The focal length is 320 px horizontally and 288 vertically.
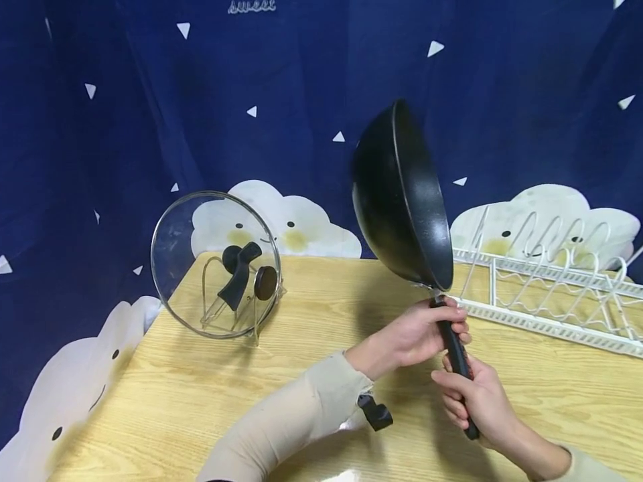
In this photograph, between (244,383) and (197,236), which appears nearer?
(244,383)

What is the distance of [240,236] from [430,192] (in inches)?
18.57

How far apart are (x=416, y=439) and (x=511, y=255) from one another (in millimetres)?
477

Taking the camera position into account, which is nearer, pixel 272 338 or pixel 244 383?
pixel 244 383

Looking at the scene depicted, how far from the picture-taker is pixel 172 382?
21.78 inches

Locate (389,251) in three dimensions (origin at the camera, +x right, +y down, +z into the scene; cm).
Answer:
(8.5, 1.4, 41.4)

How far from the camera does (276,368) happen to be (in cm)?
57.0

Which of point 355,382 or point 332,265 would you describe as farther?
point 332,265

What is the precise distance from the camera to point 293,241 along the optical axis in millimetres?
812

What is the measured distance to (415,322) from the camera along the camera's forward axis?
1.281 feet

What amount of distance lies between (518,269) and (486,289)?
0.323 ft

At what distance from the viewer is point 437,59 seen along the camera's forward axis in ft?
1.689

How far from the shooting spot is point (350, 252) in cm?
81.8

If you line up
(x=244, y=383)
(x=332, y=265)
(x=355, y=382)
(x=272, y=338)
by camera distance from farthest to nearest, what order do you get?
(x=332, y=265) > (x=272, y=338) > (x=244, y=383) > (x=355, y=382)

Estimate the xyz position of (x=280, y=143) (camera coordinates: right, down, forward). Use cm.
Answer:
(-8.4, -22.1, 64.9)

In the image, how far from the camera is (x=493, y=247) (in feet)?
2.493

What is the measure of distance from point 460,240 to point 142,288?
2.283 feet

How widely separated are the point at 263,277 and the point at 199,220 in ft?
1.019

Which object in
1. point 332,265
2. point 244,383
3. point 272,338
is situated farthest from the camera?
point 332,265

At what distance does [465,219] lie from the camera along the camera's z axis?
28.92 inches

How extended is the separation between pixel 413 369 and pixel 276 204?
0.473 meters

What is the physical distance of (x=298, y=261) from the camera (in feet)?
2.673

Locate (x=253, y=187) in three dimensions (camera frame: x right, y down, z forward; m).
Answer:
(-0.156, -0.135, 0.724)
